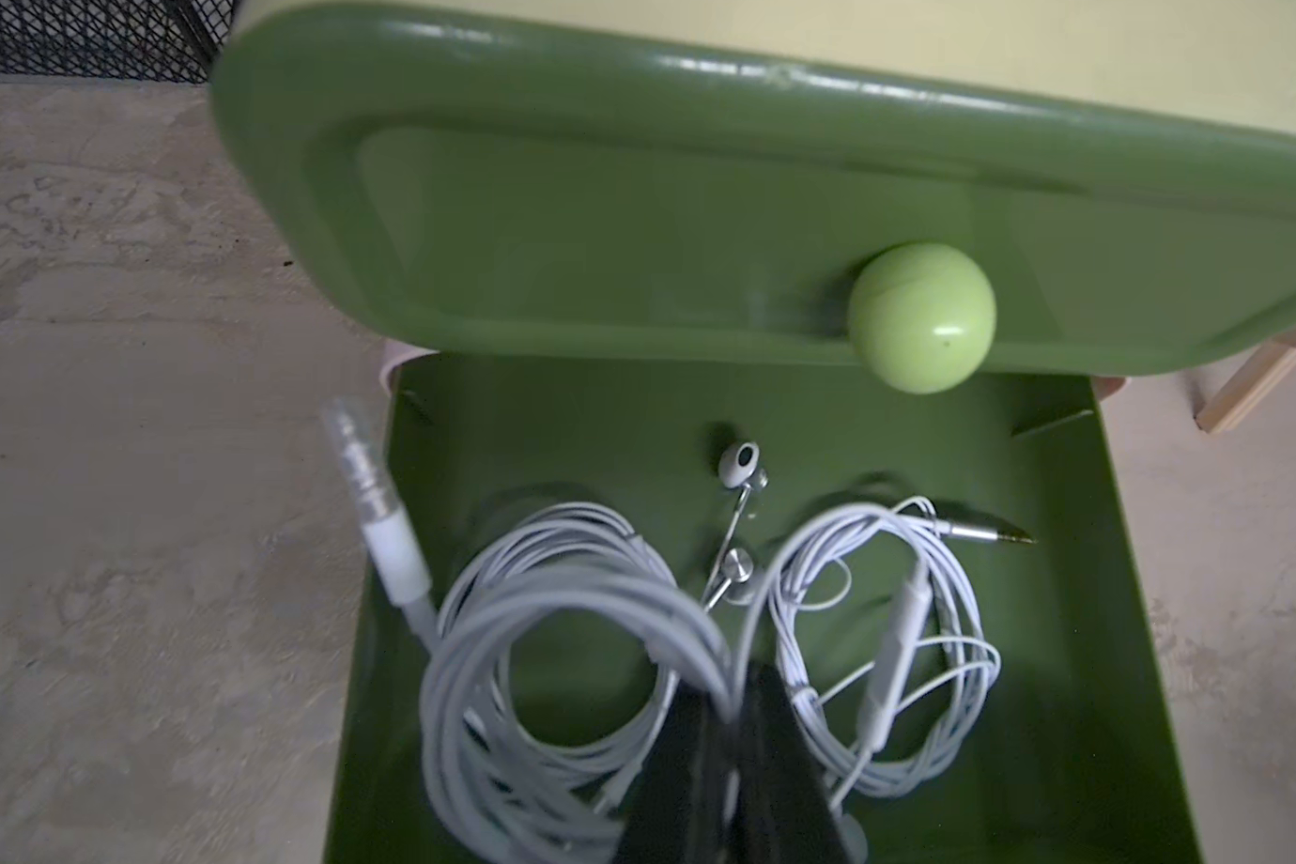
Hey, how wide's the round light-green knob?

0.022m

